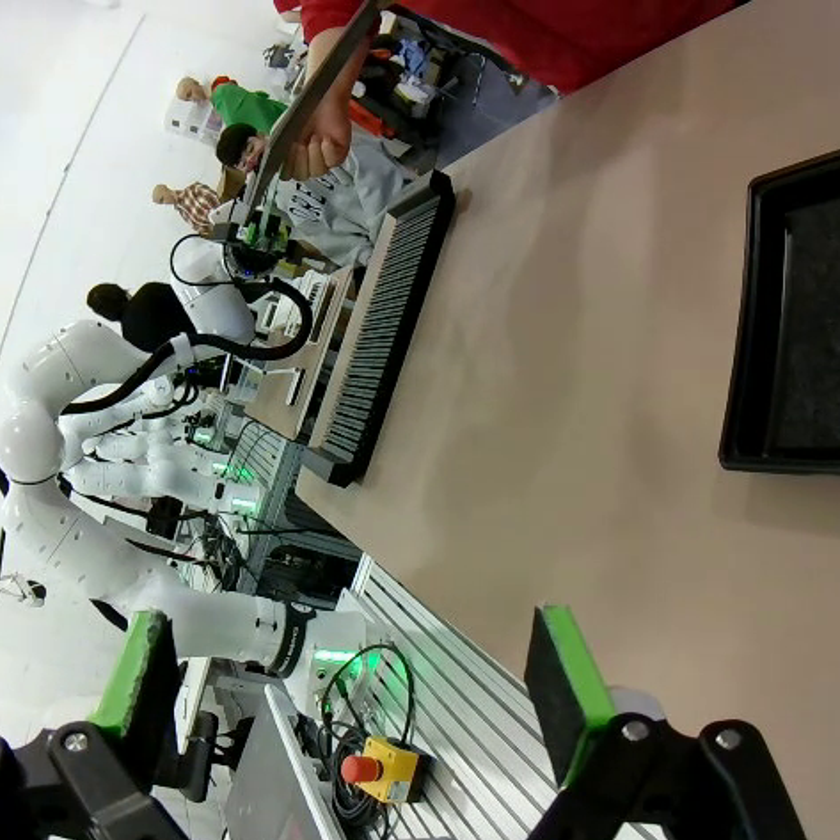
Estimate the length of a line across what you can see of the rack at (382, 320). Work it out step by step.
Actual span ≈ 47.7 cm
Opposite edges: (328, 482), (434, 173)
Apparent span = √((434 − 328)² + (482 − 173)²) = 327 px
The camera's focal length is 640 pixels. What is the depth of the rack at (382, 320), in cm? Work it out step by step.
Depth = focal length × actual span / apparent span = 640 × 47.7 / 327 = 93.4 cm
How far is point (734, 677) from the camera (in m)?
0.281
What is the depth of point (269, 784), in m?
1.085
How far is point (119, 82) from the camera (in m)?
4.520
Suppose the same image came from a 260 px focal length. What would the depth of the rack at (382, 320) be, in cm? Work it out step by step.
Depth = focal length × actual span / apparent span = 260 × 47.7 / 327 = 37.9 cm
